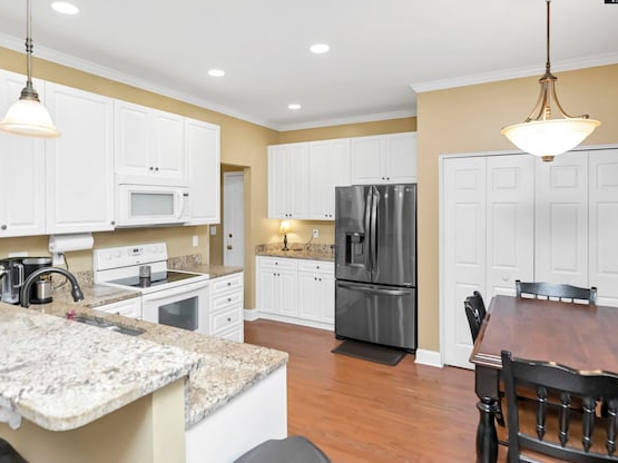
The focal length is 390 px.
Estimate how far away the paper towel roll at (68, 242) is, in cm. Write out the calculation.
Opposite edges: (48, 244), (93, 242)
Physical span ~ 34.8 cm
Apparent span = sqrt((93 - 48)**2 + (244 - 242)**2) = 45 px
Depth = focal length * physical span / apparent span = 390 * 34.8 / 45 = 301.6 cm
